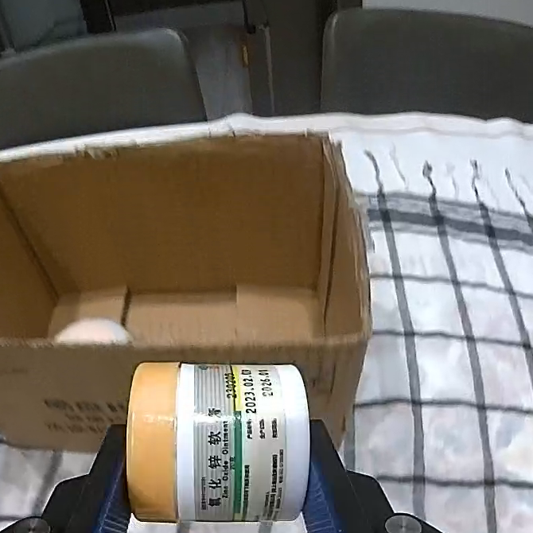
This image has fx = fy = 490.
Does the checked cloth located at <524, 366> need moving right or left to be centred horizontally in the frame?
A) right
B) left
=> B
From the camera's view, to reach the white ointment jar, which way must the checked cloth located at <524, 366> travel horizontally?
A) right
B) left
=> B
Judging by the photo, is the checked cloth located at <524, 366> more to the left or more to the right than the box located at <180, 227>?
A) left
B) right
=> B
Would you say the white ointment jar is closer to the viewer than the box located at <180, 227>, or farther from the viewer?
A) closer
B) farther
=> A
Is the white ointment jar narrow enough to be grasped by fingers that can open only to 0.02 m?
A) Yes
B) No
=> B
